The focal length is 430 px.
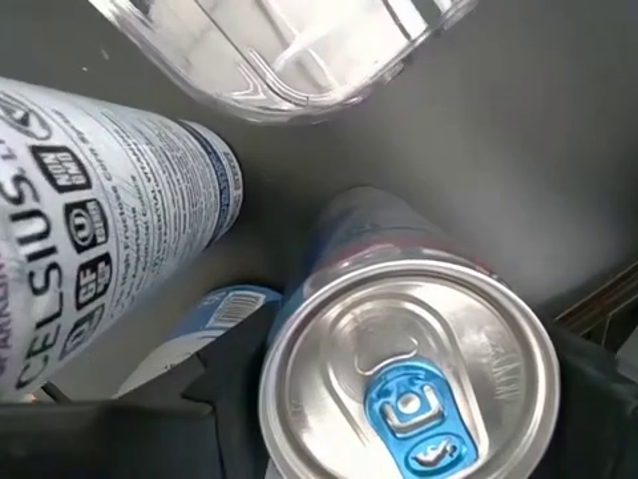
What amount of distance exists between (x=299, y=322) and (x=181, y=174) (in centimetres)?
6.9

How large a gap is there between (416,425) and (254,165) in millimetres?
152

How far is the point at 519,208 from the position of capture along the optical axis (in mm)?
204

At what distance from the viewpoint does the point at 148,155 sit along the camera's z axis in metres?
0.110

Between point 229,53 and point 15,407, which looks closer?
point 15,407

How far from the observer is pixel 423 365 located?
2.90 inches

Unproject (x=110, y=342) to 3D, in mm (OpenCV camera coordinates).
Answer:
(-104, 52, 224)

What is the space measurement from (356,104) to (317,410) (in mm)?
151

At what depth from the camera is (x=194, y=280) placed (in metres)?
0.216

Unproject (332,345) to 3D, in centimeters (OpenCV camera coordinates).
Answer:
(0.3, 1.9, 7.8)

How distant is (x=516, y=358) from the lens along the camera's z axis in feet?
0.247

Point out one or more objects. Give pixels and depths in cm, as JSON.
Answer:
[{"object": "blue-tabbed can", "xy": [407, 379], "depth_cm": 7.3}]

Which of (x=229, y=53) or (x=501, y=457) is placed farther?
(x=229, y=53)

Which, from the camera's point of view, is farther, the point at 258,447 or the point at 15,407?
the point at 258,447

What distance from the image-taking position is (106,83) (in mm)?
197

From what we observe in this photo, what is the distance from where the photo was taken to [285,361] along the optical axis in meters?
0.077

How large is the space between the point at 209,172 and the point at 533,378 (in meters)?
0.120

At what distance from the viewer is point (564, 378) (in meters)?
0.071
